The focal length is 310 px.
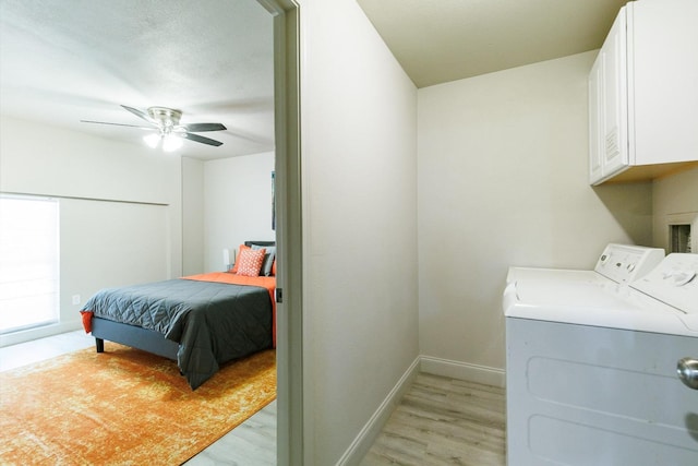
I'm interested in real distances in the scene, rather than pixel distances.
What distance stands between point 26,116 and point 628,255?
538cm

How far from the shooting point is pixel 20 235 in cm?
358

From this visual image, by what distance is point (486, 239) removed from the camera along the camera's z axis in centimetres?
235

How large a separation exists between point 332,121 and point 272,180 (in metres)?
3.61

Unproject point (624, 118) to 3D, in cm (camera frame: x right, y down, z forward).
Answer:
(122, -51, 136)

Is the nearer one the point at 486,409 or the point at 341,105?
the point at 341,105

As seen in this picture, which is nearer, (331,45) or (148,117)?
(331,45)

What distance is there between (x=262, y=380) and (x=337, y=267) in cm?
166

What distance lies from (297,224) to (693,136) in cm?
161

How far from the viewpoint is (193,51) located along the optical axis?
2158 mm

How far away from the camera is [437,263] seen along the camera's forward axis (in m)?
2.53

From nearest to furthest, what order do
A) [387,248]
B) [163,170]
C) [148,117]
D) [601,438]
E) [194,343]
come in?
1. [601,438]
2. [387,248]
3. [194,343]
4. [148,117]
5. [163,170]

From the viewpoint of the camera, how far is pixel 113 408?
2.12 metres

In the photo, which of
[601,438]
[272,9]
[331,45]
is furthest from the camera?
[331,45]

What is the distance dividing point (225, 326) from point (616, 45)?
3140mm

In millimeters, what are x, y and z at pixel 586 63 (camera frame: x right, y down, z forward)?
(1589, -1132, 2059)

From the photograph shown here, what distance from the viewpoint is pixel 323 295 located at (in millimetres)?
1326

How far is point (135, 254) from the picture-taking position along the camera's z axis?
4566mm

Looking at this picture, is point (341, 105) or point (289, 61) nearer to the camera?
point (289, 61)

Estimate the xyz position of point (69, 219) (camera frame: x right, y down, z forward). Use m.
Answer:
(-3.51, -0.16, 3.86)

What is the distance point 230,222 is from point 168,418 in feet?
11.9

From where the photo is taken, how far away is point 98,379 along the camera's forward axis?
2555 mm

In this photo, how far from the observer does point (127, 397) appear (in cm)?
226
